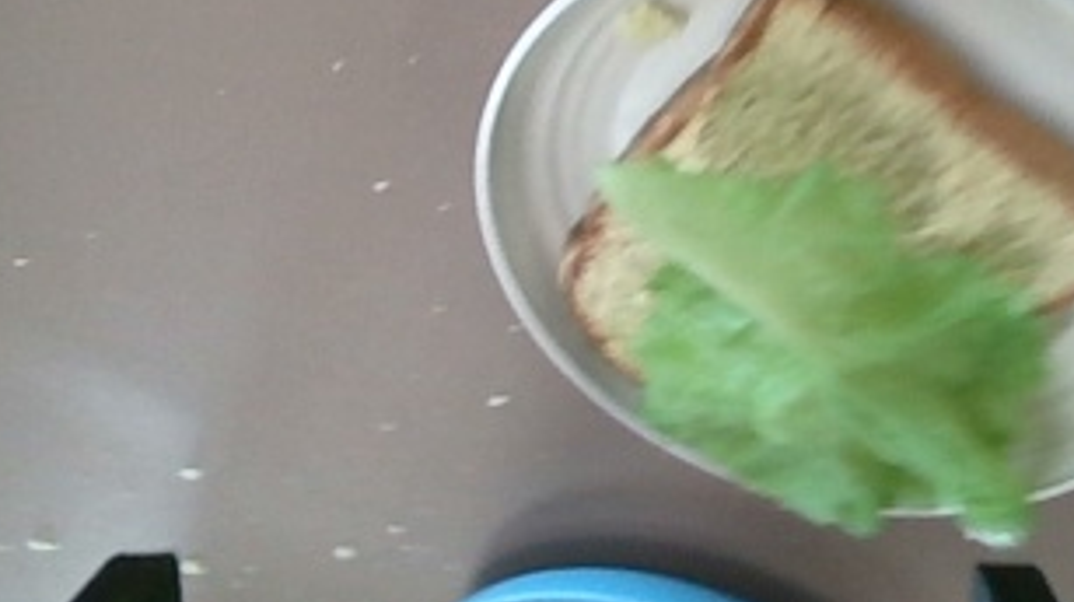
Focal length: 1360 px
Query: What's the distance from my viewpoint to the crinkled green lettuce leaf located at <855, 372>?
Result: 14.2 in
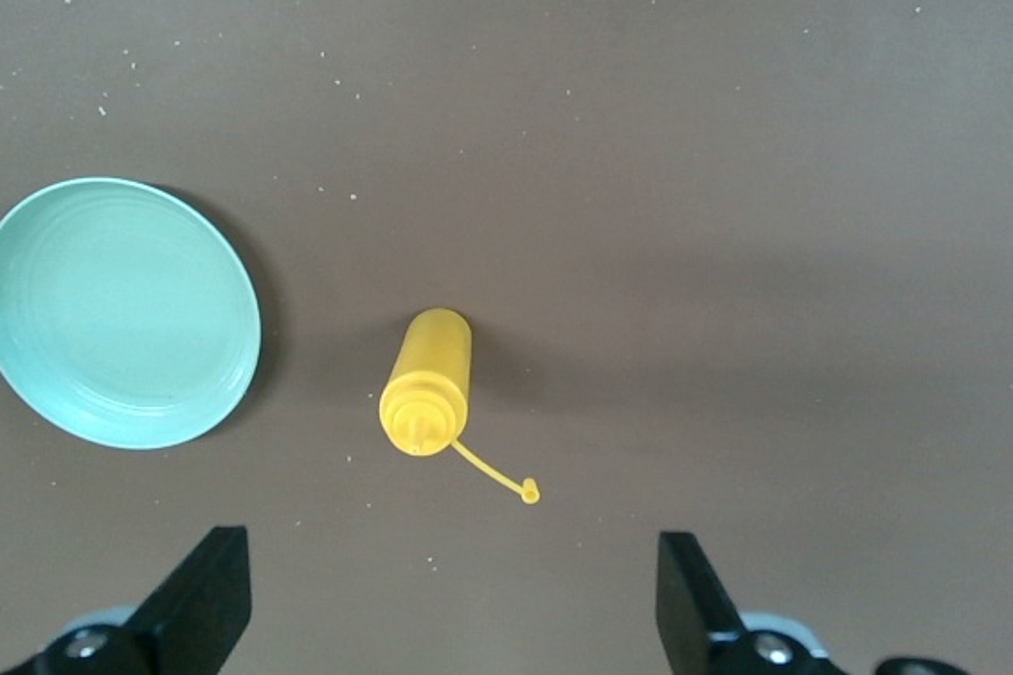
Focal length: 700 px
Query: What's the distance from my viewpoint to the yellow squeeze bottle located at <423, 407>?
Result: 14.5 in
